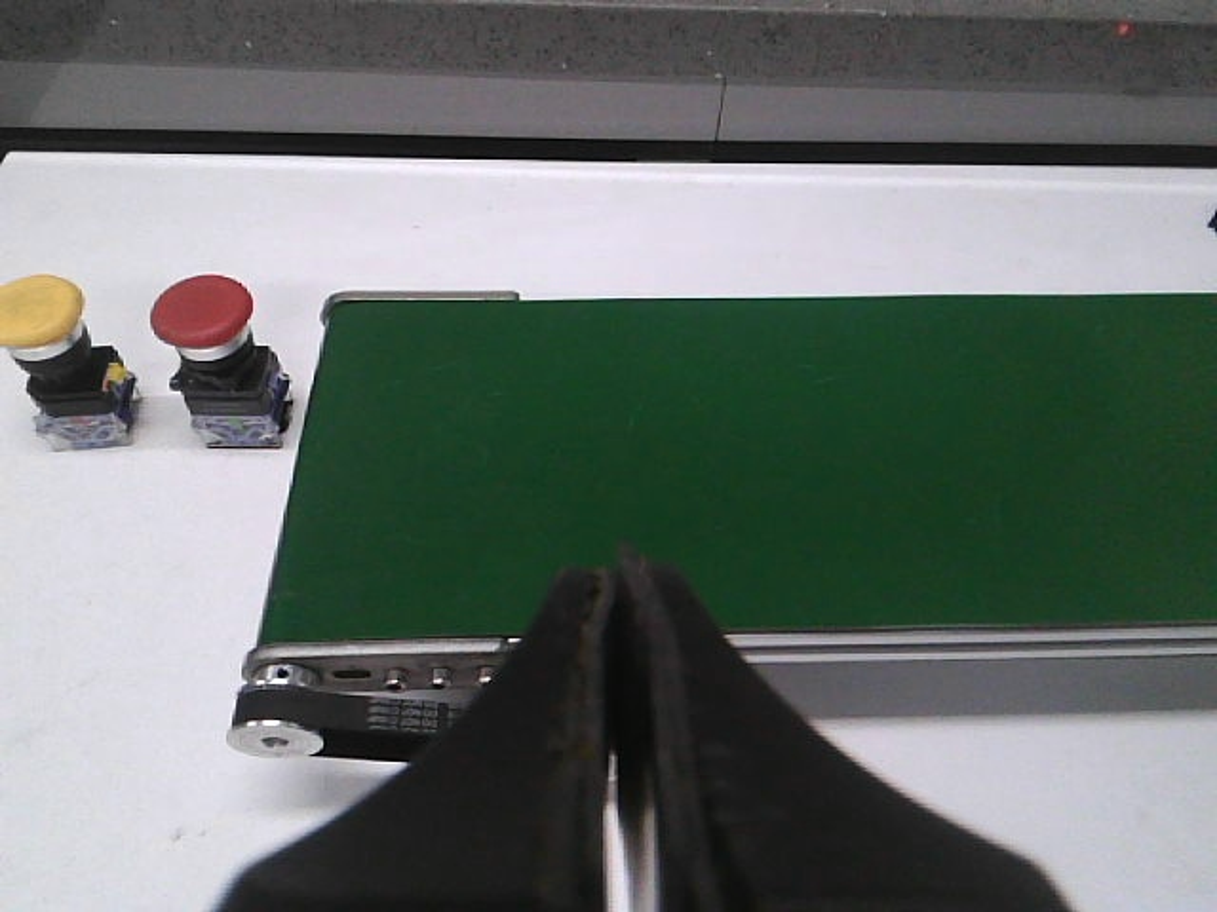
Prompt: To move the red-capped button located at <200, 312> to the centre of the picture, should it be slid right or left?
Response: right

Prompt: In photo terms, if a rope tied to the red-capped button located at <200, 312> is pulled leftwards, does the red-capped button located at <200, 312> move away from the centre or toward the centre?
Response: away from the centre

